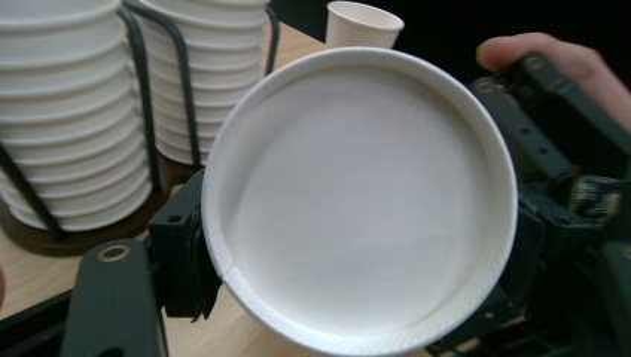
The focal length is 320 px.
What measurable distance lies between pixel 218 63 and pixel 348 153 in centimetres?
17.0

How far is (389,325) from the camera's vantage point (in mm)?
77

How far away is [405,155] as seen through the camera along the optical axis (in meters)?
0.08

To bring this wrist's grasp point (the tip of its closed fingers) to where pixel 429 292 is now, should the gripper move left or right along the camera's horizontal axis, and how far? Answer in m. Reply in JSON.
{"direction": "right", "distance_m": 0.018}

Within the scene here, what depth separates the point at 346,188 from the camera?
3.17 inches

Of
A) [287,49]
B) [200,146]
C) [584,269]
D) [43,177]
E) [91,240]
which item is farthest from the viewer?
[287,49]

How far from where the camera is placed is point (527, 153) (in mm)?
122

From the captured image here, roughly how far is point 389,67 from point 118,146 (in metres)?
0.17

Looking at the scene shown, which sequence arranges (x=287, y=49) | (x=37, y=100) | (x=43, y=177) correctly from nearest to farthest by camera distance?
(x=37, y=100), (x=43, y=177), (x=287, y=49)

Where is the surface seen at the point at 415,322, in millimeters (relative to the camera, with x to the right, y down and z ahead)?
(24, 34, 77)

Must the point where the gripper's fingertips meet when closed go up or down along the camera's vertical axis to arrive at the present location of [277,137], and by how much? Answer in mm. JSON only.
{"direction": "up", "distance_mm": 18}

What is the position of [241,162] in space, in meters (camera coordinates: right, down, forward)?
(-0.018, -0.004, 0.078)

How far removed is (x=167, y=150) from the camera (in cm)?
26.2

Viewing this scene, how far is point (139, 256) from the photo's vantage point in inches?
2.62

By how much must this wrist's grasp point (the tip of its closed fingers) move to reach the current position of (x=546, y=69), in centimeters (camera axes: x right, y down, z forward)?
(8.1, -5.0, 1.2)

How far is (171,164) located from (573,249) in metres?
0.26

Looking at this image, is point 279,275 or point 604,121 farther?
point 604,121

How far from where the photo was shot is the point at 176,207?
0.255ft

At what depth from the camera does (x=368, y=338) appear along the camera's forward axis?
0.246 feet

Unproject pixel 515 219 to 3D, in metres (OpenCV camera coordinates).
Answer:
(0.046, 0.009, 0.073)

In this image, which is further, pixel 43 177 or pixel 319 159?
pixel 43 177

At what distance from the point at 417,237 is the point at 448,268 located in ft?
0.03

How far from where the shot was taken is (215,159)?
75 millimetres

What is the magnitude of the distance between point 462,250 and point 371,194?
26 mm

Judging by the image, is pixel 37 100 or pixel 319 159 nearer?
pixel 319 159

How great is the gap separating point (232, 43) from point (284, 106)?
16.0cm

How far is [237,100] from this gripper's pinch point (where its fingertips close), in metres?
0.16
